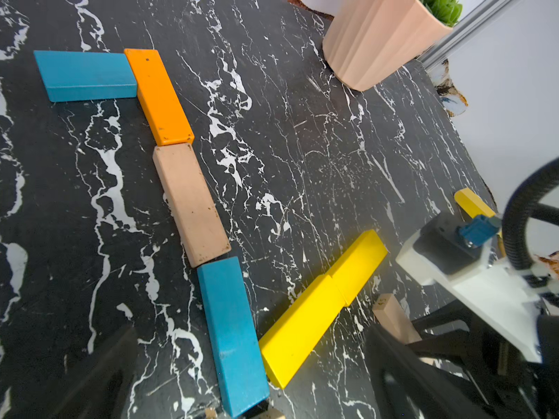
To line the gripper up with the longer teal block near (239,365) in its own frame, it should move 8 mm to the left and 70 mm down.
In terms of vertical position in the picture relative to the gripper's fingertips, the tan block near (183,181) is further up.
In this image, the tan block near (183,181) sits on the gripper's left.
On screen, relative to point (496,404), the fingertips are higher.
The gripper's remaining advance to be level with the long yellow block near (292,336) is 53 mm.
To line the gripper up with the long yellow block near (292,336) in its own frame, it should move 31 mm to the right and 75 mm down.
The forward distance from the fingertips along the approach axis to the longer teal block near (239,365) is 30 mm.
